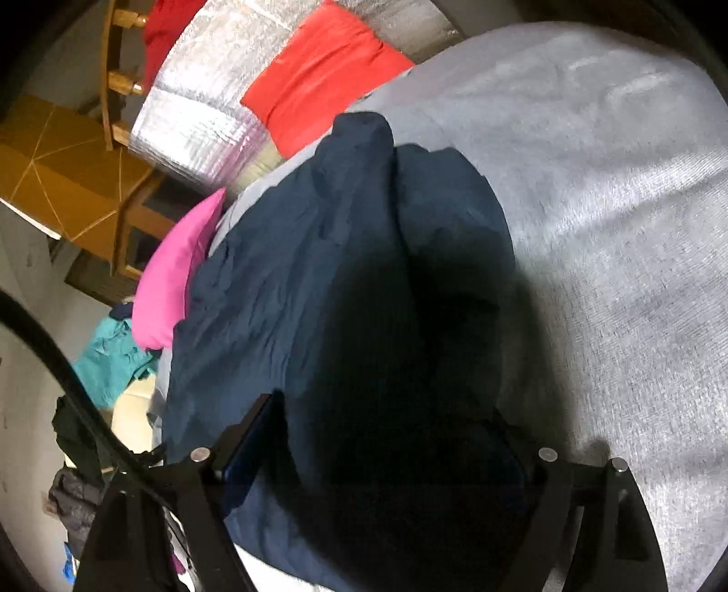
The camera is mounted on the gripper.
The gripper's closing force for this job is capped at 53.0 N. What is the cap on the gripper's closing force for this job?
The closing force is capped at 53.0 N.
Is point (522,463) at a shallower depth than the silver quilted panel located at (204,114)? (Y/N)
Y
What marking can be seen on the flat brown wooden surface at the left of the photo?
It has thin, pale straight lines that cross it and meet at angles.
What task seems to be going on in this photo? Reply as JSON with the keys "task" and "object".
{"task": "handling or folding cloth", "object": "dark navy fabric item"}
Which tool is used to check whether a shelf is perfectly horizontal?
A spirit level
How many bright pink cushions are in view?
One pink cushion
